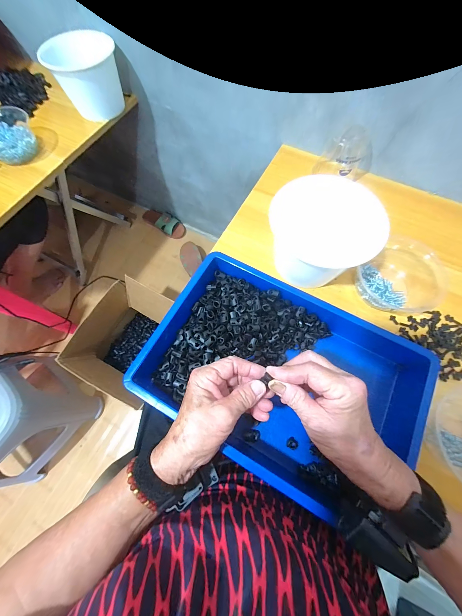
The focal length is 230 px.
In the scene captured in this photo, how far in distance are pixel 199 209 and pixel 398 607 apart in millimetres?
1196

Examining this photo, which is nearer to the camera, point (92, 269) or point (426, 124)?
point (426, 124)

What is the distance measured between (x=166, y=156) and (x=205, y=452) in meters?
0.895

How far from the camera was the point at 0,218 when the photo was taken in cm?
49.9

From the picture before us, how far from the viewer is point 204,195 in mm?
866

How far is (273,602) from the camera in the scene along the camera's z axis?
177mm

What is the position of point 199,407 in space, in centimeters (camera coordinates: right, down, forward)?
(-3.2, 10.2, 23.6)

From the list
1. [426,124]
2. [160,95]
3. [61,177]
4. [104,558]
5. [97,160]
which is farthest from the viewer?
[97,160]

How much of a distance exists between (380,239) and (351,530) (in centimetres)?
34.1

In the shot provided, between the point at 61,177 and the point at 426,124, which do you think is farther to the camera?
the point at 61,177

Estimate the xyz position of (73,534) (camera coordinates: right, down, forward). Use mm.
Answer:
(-143, 206, 209)

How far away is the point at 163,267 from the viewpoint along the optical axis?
1.030 meters

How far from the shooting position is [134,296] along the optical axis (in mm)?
780

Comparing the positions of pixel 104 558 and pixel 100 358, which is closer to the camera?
pixel 104 558

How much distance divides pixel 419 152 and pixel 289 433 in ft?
1.921

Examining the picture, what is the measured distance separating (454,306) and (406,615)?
57.4cm

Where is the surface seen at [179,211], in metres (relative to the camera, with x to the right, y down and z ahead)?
(-0.231, -0.429, 1.023)

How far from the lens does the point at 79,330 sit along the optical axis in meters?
0.660

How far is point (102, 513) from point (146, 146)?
985mm

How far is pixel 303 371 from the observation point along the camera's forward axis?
0.792ft

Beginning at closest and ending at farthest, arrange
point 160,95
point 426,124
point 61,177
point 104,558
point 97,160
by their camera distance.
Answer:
point 104,558 < point 426,124 < point 160,95 < point 61,177 < point 97,160

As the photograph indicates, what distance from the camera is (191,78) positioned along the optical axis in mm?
557

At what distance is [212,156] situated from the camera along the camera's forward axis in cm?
70.8
